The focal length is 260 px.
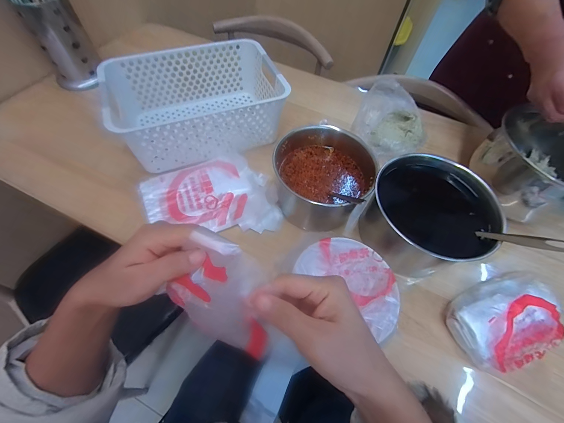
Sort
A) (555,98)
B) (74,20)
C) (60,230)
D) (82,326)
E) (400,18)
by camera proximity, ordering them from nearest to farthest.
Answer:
(82,326) → (555,98) → (74,20) → (60,230) → (400,18)

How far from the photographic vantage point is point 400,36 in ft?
4.60

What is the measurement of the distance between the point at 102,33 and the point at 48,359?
795 mm

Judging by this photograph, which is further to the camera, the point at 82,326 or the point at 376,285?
the point at 376,285

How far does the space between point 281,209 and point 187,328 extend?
76.3 cm

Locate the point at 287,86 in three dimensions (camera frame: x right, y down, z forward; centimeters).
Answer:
(1.0, -22.1, 45.1)

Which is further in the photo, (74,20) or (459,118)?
(459,118)

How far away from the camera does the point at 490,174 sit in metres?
0.46

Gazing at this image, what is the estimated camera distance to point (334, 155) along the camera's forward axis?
1.475 ft

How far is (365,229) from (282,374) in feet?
0.91

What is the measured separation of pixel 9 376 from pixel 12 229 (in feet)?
1.85

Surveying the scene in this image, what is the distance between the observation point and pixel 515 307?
1.158ft

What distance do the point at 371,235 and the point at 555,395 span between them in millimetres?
307

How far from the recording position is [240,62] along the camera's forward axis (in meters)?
0.55

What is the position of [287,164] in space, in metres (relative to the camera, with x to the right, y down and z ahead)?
(0.008, -0.080, 0.434)

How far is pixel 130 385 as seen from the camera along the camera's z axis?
85.4cm

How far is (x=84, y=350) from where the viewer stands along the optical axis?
9.73 inches

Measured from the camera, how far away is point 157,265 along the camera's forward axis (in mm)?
204

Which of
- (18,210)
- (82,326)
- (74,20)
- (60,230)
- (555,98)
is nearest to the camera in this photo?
(82,326)

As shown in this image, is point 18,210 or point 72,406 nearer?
point 72,406

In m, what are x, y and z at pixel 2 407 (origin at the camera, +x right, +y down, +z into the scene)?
(-0.241, 0.169, 0.220)

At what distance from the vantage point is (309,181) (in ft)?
1.38

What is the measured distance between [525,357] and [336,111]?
539mm
